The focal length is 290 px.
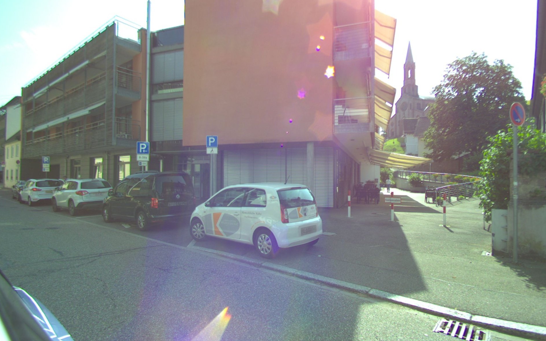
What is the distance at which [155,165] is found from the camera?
18.3 meters

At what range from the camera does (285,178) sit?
14.9m

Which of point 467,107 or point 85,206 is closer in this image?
point 85,206

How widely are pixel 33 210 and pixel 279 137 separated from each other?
13167 mm

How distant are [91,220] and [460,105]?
44.7 metres

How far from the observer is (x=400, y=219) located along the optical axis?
10439mm

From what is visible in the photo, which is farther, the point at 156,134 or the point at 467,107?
the point at 467,107

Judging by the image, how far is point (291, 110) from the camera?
40.0 ft

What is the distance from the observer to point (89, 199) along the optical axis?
488 inches

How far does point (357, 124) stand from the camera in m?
11.4

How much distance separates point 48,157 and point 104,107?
30.9 feet

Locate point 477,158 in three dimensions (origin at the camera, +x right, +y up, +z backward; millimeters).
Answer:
(22415, 1295, -31884)

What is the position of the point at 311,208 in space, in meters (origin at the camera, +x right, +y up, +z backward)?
(0.82, -0.79, -6.09)

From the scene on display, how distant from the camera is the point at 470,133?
37.1 metres

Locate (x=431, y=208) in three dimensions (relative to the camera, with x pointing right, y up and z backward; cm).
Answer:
(846, -199, -1545)

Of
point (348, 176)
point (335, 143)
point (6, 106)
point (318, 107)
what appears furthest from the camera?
point (6, 106)

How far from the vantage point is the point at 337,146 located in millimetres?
13965

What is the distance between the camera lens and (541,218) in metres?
5.19

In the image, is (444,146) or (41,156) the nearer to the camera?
(41,156)

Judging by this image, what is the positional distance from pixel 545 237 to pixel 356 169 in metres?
22.1

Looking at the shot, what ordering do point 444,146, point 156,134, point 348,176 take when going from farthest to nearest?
1. point 444,146
2. point 348,176
3. point 156,134

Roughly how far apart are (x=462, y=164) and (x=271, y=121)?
116ft

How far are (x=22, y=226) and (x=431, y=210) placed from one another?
662 inches
